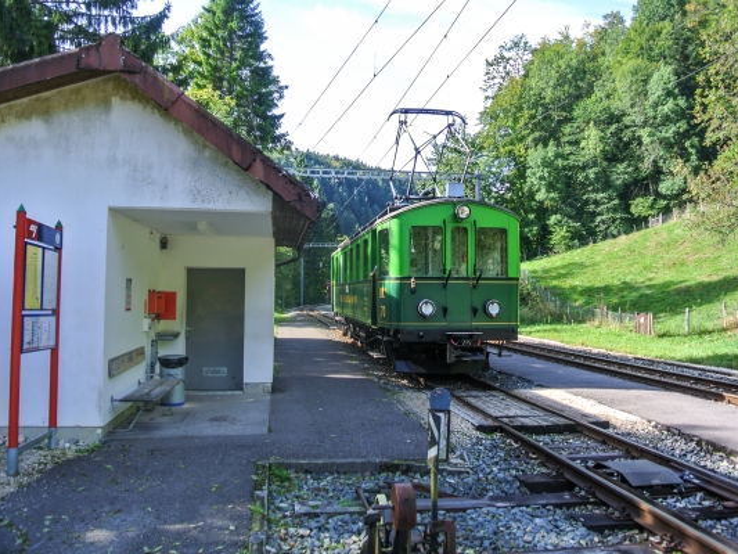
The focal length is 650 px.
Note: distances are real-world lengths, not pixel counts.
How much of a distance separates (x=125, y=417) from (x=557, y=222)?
2111 inches

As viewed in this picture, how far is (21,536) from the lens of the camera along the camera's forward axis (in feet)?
15.0

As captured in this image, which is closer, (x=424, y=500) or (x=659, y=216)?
(x=424, y=500)

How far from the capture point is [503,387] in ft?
39.4

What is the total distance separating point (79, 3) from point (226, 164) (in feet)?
27.4

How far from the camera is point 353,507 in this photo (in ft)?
17.8

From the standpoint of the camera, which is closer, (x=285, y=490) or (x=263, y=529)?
(x=263, y=529)

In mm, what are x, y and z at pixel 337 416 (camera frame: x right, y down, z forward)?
(-425, 1854, 8663)

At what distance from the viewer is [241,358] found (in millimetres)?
10564

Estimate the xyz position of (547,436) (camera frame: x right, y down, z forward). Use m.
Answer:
(2.22, 1.99, 8.09)

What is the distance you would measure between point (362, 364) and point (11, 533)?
10.9 metres

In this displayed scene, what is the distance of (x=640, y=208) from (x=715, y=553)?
180 ft

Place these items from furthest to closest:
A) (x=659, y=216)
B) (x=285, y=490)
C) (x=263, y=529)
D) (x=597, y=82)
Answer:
1. (x=597, y=82)
2. (x=659, y=216)
3. (x=285, y=490)
4. (x=263, y=529)

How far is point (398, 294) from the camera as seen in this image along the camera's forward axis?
1163 centimetres

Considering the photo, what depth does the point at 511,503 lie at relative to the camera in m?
5.58

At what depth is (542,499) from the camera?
18.7 ft

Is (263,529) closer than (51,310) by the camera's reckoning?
Yes

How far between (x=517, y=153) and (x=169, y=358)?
52.6 m

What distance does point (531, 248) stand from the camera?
62896 mm

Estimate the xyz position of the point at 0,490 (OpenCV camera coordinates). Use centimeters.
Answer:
(-313, 182, 551)

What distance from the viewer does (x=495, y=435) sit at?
321 inches

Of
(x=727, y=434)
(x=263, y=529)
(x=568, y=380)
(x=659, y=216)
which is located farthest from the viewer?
(x=659, y=216)

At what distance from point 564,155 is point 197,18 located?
125 feet
